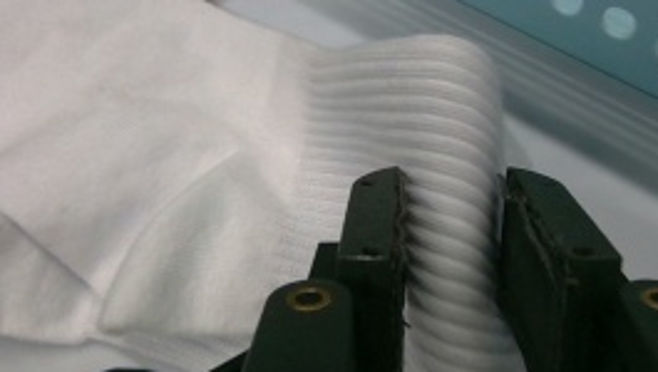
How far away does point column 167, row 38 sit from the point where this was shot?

6.8 inches

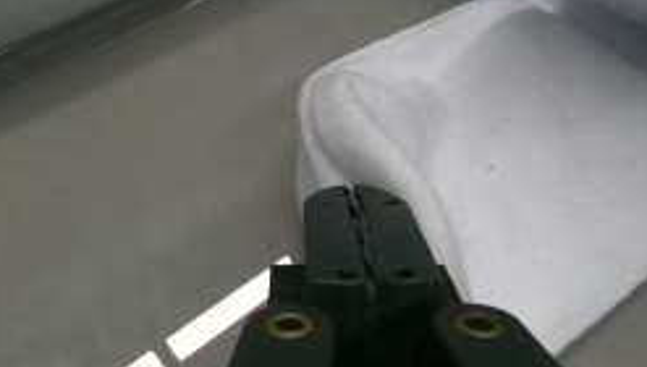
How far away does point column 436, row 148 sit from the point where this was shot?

5.1 inches

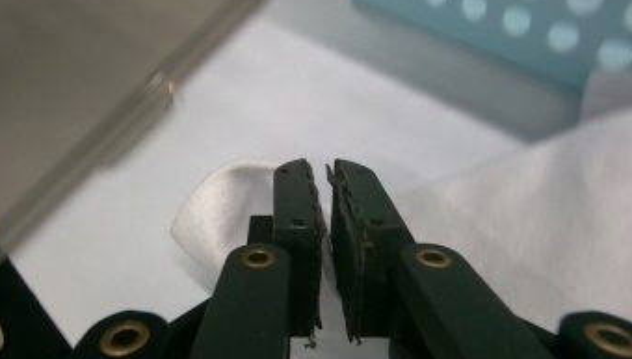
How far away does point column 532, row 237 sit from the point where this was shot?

4.9 inches

